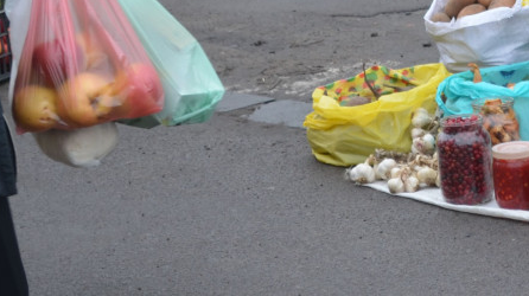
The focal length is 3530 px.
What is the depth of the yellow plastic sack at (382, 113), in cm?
892.4
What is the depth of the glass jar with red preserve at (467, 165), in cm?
832.0
